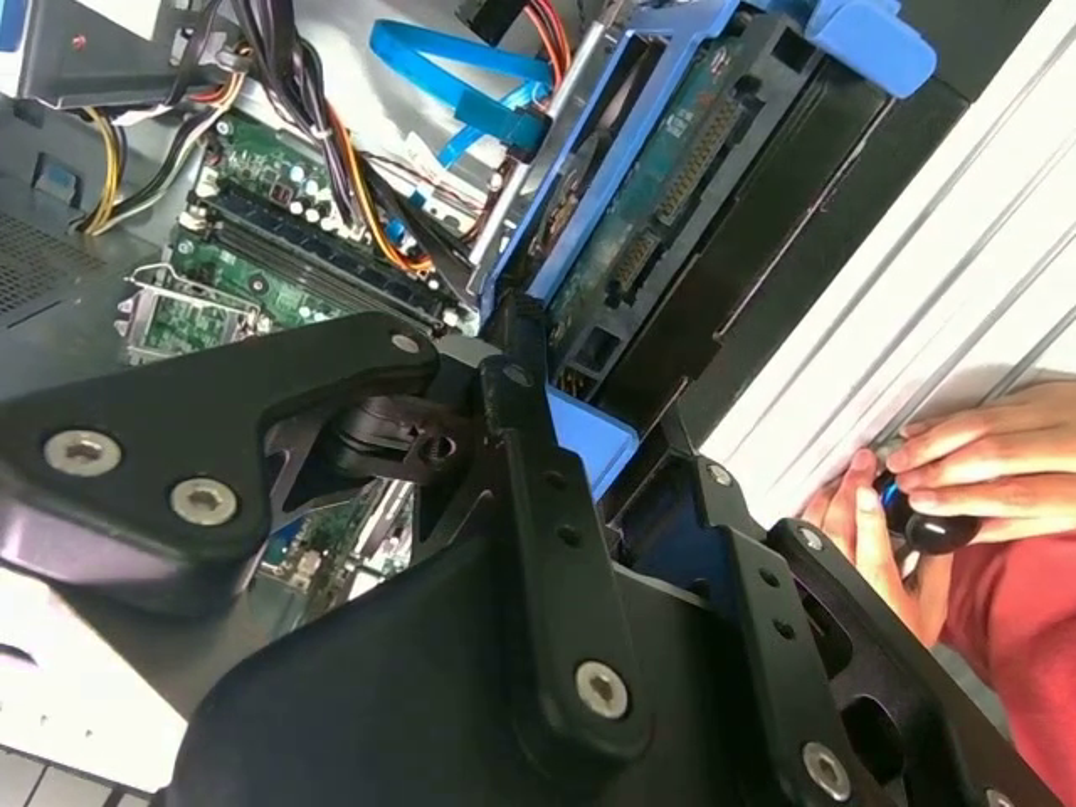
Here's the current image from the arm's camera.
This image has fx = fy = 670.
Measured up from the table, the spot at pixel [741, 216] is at 26.8 cm.
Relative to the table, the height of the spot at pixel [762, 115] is 26.7 cm.
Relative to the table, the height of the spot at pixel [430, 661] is 34.0 cm.
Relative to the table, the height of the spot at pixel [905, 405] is 0.0 cm.
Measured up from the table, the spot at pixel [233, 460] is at 32.7 cm.
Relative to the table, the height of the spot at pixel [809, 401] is 0.0 cm.
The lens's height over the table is 38.6 cm.
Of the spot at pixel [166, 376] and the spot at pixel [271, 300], the spot at pixel [271, 300] is lower.
